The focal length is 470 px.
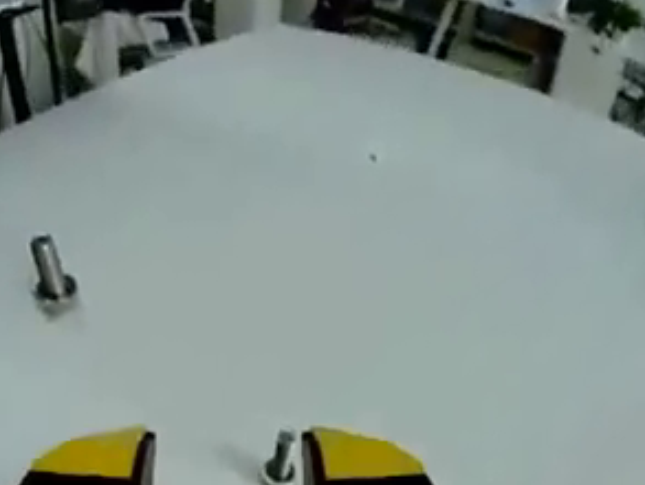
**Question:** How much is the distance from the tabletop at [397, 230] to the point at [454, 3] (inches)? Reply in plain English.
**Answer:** ~106.8 in

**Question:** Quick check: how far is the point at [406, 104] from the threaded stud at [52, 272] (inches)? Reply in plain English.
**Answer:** About 25.3 in.

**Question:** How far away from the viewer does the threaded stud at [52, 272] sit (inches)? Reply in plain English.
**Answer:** Around 12.5 in.

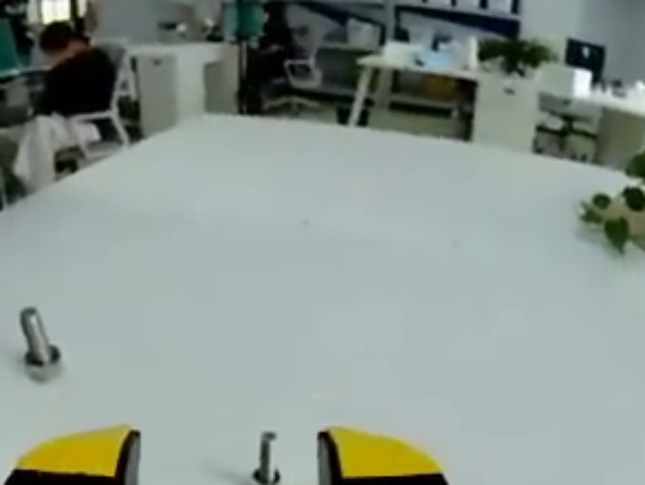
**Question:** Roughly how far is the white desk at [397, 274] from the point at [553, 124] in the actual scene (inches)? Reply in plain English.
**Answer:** Approximately 159.6 in.

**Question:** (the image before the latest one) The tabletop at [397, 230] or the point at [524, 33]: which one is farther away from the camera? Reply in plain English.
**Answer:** The point at [524, 33].

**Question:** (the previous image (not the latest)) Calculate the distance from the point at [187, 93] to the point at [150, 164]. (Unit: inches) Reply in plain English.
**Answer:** It's about 9.6 in.

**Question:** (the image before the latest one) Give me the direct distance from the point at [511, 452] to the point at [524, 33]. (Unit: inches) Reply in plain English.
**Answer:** About 183.0 in.

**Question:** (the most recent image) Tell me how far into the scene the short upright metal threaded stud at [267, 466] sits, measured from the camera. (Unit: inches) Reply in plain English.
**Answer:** The depth is 11.3 in.

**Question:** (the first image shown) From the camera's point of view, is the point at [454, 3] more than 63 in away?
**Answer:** Yes.

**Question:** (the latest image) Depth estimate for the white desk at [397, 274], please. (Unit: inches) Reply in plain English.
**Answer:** I'd say 22.5 in.

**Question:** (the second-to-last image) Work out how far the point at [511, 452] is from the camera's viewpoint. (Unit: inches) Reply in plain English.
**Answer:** Roughly 11.8 in from the viewpoint.

